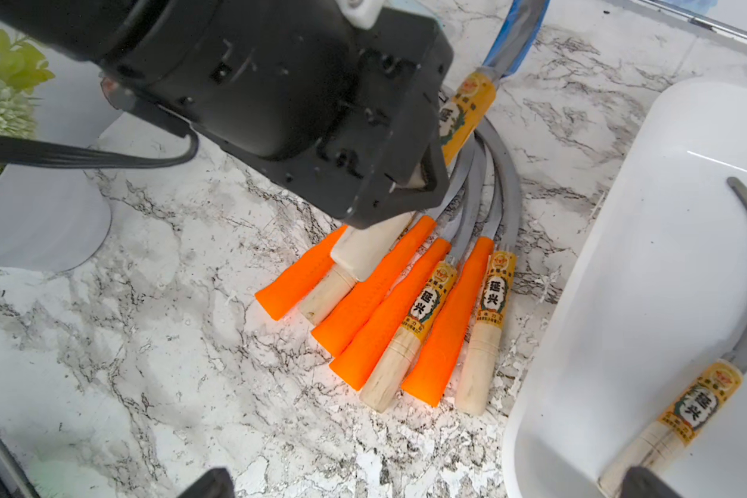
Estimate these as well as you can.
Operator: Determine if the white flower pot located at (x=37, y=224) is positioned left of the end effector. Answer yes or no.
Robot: yes
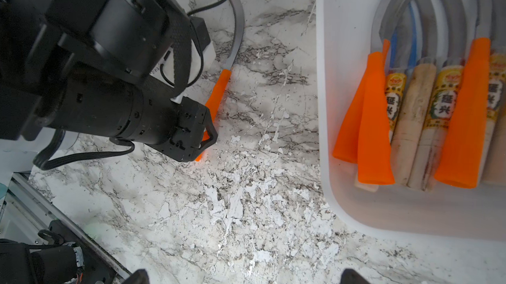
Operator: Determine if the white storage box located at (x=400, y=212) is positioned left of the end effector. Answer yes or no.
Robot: no
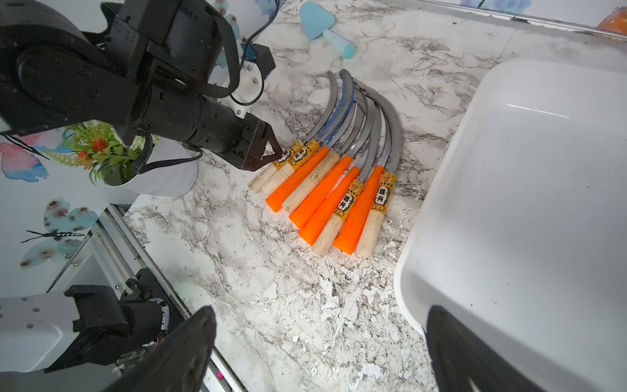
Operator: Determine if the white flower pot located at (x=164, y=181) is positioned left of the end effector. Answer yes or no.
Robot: yes
